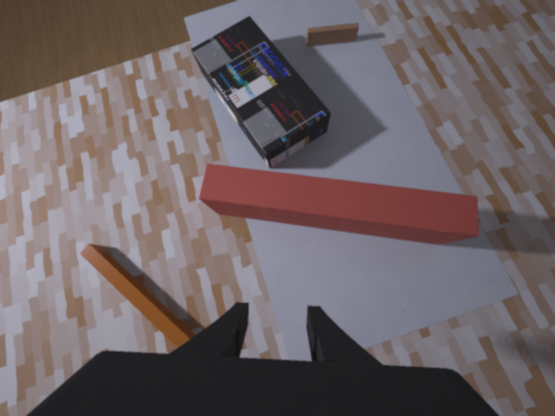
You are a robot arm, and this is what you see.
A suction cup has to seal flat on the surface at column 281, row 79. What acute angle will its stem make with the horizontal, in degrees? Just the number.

90

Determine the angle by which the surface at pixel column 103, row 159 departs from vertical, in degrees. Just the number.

90

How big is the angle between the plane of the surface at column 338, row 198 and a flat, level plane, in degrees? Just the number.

0

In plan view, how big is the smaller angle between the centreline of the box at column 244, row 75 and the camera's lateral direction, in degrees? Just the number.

57

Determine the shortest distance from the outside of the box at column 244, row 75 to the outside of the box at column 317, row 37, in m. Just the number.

0.05

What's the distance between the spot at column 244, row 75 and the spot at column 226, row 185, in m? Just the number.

0.12

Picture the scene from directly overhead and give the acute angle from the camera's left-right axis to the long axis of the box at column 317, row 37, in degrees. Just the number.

4

